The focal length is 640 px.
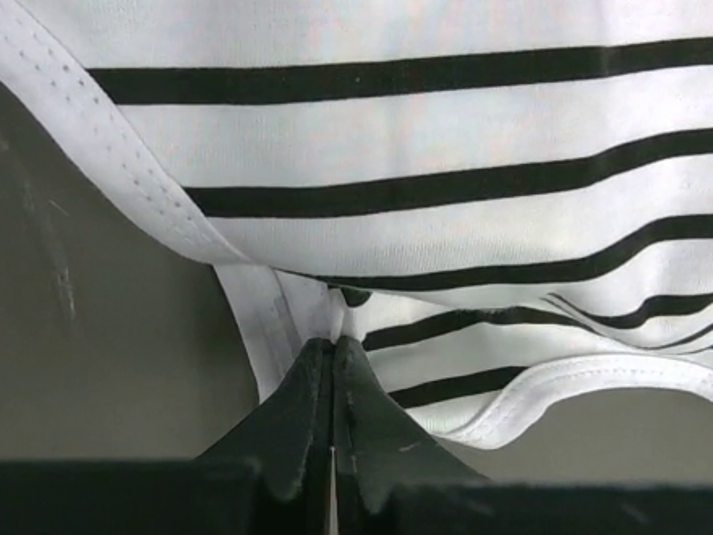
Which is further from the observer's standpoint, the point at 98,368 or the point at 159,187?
the point at 98,368

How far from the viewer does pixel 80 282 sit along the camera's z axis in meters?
0.130

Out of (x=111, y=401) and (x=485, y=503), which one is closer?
(x=485, y=503)

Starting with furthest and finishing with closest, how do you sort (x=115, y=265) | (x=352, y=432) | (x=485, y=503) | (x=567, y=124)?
1. (x=115, y=265)
2. (x=567, y=124)
3. (x=352, y=432)
4. (x=485, y=503)

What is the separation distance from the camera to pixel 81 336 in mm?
133

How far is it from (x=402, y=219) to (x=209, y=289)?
5.4 cm

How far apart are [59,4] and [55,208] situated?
47 millimetres

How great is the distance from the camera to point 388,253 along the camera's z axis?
0.109m

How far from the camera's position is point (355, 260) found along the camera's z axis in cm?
10.9

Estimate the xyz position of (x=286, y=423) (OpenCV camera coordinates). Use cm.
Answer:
(-1.0, 2.3, 9.2)

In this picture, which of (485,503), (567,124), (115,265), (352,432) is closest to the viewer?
(485,503)

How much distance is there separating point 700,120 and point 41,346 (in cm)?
14.4

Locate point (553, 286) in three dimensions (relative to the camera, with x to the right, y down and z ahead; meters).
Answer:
(0.038, 0.004, 0.123)

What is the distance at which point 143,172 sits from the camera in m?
0.098

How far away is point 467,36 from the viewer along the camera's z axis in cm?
10.3

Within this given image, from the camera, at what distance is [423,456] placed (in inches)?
3.24

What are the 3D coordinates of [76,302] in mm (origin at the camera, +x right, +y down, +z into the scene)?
(-59, 7, 131)

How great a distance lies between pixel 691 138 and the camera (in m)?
0.132

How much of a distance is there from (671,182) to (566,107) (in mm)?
38

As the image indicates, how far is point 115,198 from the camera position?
100 millimetres

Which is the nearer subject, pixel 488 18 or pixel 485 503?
pixel 485 503

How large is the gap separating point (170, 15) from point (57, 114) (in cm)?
2.3

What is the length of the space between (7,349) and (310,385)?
67 mm
